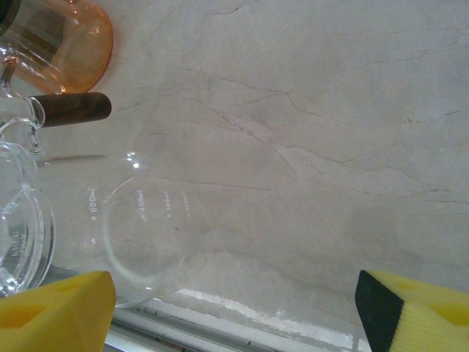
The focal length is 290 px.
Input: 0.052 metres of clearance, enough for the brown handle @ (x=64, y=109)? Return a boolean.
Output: True
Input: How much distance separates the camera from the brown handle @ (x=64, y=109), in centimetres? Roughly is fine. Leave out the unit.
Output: 19
